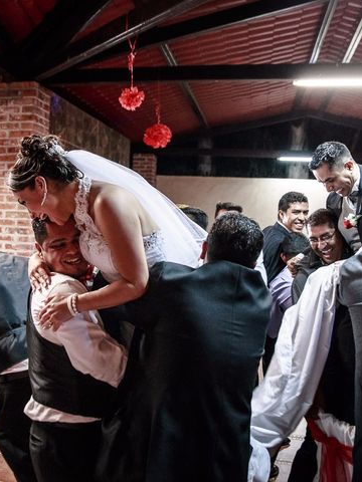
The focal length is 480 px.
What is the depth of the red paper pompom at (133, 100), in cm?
471.1
